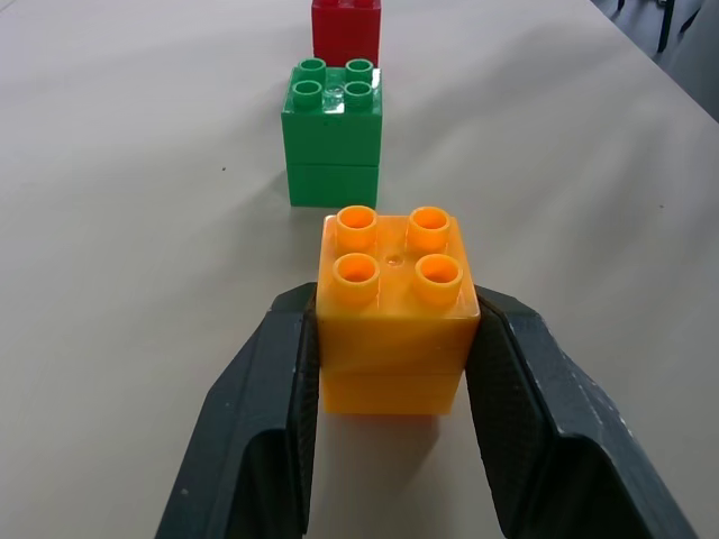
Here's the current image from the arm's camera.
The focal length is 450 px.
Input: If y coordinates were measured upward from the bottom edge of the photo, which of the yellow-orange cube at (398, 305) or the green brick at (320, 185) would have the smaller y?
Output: The yellow-orange cube
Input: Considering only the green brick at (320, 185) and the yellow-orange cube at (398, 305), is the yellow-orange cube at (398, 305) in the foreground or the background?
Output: The foreground
